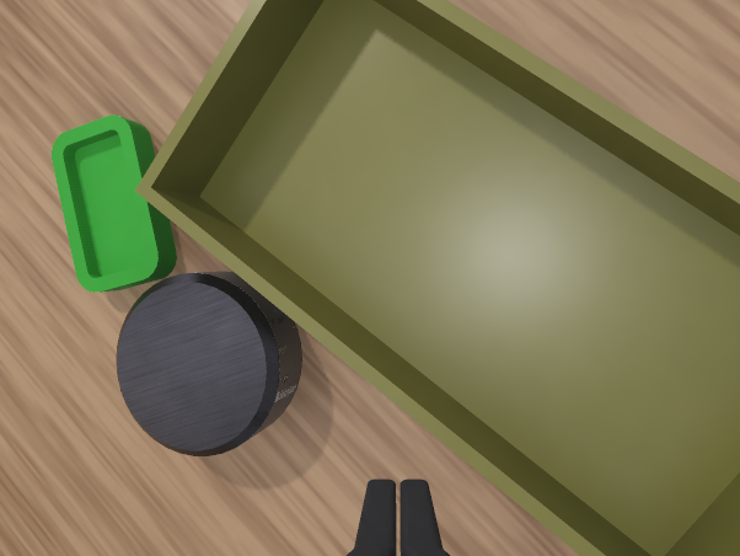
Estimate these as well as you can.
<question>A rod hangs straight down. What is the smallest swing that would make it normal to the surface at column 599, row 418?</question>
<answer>0 deg</answer>
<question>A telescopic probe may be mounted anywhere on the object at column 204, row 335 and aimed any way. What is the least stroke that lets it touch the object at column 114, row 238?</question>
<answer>1.1cm</answer>
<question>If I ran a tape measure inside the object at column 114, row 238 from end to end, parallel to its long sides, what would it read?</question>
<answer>7.2cm</answer>
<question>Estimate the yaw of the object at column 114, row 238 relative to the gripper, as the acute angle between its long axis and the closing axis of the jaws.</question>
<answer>77 deg</answer>
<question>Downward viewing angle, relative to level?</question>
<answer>74 deg</answer>
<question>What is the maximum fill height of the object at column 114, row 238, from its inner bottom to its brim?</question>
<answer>0.8cm</answer>
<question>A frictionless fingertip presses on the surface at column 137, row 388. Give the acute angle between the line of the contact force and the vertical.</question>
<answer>0 deg</answer>
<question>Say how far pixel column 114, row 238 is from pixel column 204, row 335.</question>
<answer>8.8cm</answer>
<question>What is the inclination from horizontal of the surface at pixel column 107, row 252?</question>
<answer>0 deg</answer>
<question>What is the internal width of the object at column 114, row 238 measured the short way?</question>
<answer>3.6cm</answer>
